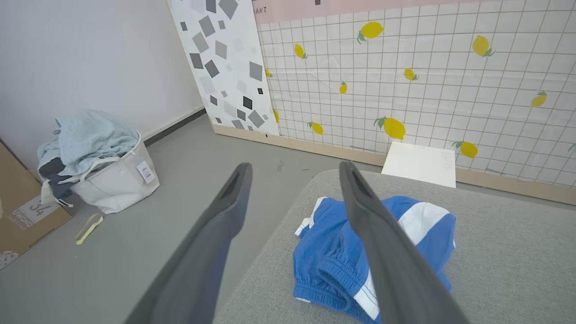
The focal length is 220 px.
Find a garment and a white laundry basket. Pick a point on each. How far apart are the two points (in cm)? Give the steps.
Garment: pixel (332, 266), depth ≈ 24.1 cm
White laundry basket: pixel (113, 180), depth ≈ 99.7 cm
Gap across the image ≈ 83.7 cm
Depth gap = 99.7 − 24.1 = 75.6 cm
Total distance = √(gap across the image² + depth gap²) = √(83.7² + 75.6²) = 112.8 cm
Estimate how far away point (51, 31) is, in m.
1.044
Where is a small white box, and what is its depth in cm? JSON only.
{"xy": [421, 164], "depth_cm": 77.4}
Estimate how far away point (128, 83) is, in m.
1.396
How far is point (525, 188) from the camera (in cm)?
74.0
